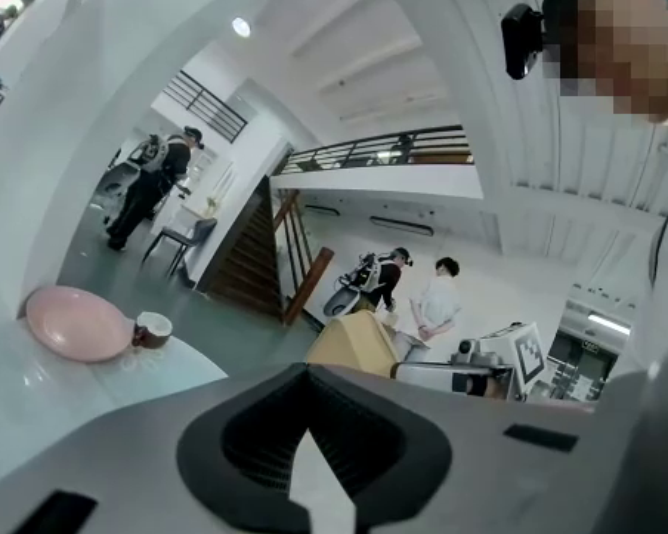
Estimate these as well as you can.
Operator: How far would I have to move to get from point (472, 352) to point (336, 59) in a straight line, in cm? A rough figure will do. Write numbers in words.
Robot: Six hundred sixty-six centimetres.
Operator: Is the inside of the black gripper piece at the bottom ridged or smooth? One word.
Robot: Ridged
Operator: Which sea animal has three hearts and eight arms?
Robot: The octopus
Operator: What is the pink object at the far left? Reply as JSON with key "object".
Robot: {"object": "plate"}
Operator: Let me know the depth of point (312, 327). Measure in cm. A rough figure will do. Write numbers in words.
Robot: Three hundred eighty-one centimetres.
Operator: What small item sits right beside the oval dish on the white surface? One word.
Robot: Cup
